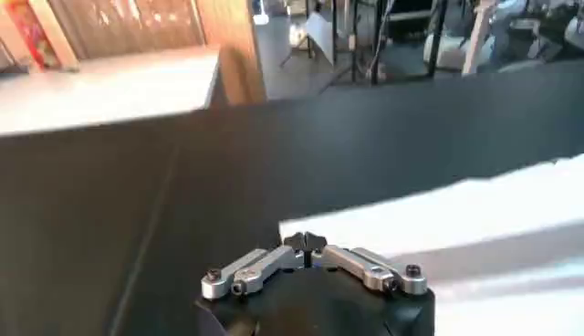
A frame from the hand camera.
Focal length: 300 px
Input: What's the distance to the surface at (392, 201) from the camera position?
Output: 362 mm
Input: what depth is the surface at (461, 206) at
Output: 310 mm
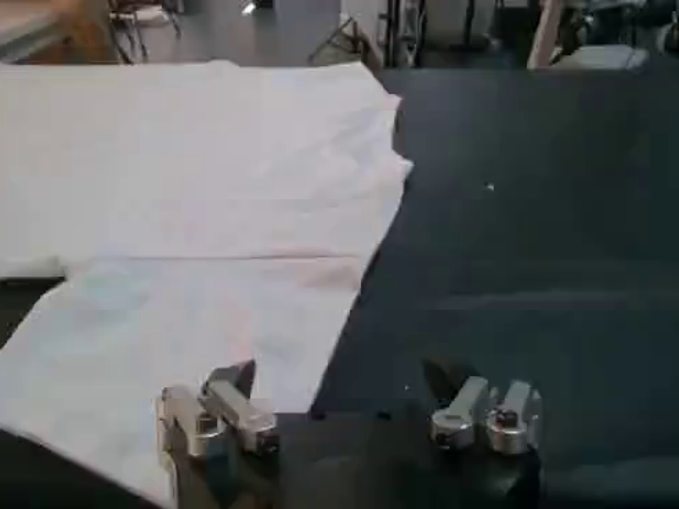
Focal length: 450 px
Input: What's the distance to the surface at (340, 328) from the camera position?
Output: 276 mm
Input: what depth is the surface at (257, 159) at
Output: 442 mm
